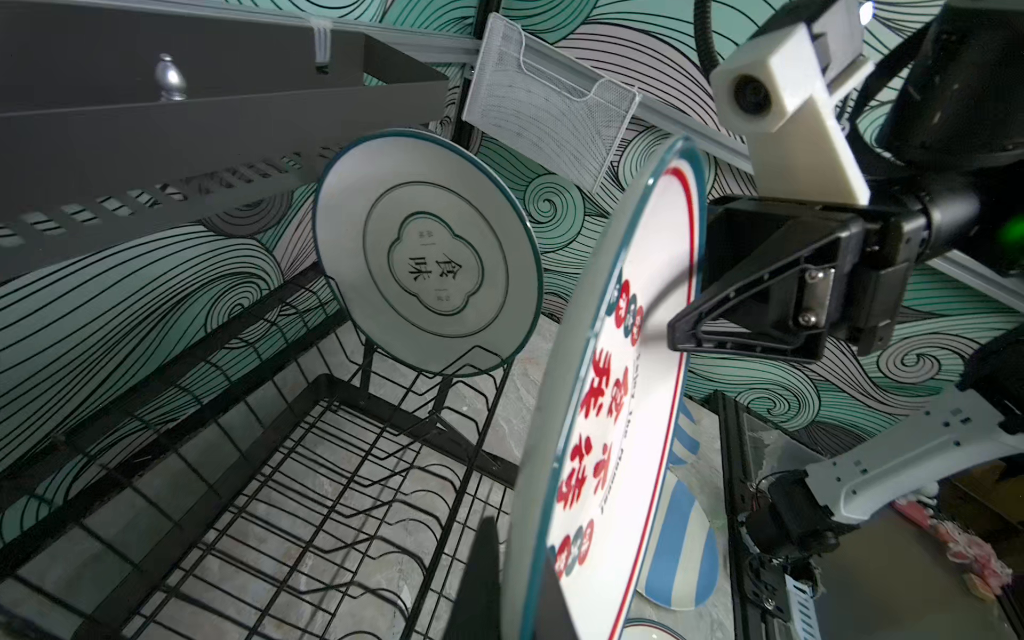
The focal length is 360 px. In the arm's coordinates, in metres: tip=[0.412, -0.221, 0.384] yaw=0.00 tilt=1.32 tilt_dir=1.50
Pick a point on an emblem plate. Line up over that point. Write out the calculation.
Emblem plate: at (426, 248)
Going straight down, the gripper lands at: (505, 530)
Offset right in the picture ≈ -0.048 m
Offset up in the picture ≈ 0.224 m
Picture right, in the arm's axes = (cos(yaw), sin(yaw)) = (cos(0.00), sin(0.00)) = (1.000, 0.000)
Picture up, in the arm's axes = (-sin(yaw), cos(yaw)) = (0.000, 1.000)
Move = offset right × picture right + offset up × picture up = -0.048 × (1.000, 0.000) + 0.224 × (0.000, 1.000) = (-0.048, 0.224) m
New position = tip + move = (0.412, -0.221) + (-0.048, 0.224) = (0.364, 0.003) m
Distance to move = √((-0.048)² + 0.224²) = 0.229 m
Lined up before the move (within 0.02 m)? 0.229 ≥ 0.02, so no
